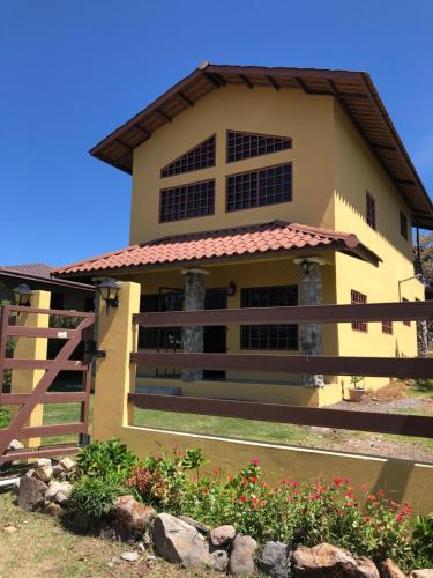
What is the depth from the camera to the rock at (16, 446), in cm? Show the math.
Edges: (6, 448), (24, 447)
Real span across the view ≈ 23.7 cm
Apparent span = √((24 - 6)² + (448 - 447)²) = 18 px
Focal length ≈ 480 px
Distance from the camera = focal length · real span / apparent span = 480 · 23.7 / 18 = 632.0 cm
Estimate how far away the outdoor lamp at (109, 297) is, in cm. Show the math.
Edges: (100, 279), (108, 312)
Real span across the view ≈ 40.1 cm
Apparent span = √((108 - 100)² + (312 - 279)²) = 34 px
Distance from the camera = focal length · real span / apparent span = 480 · 40.1 / 34 = 566.1 cm
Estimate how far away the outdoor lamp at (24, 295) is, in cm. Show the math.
Edges: (22, 283), (22, 306)
Real span across the view ≈ 35.1 cm
Apparent span = 306 - 283 = 23 px
Distance from the camera = focal length · real span / apparent span = 480 · 35.1 / 23 = 732.5 cm
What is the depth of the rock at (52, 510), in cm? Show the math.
Edges: (42, 509), (62, 509)
Real span across the view ≈ 19.3 cm
Apparent span = 62 - 42 = 20 px
Distance from the camera = focal length · real span / apparent span = 480 · 19.3 / 20 = 463.2 cm
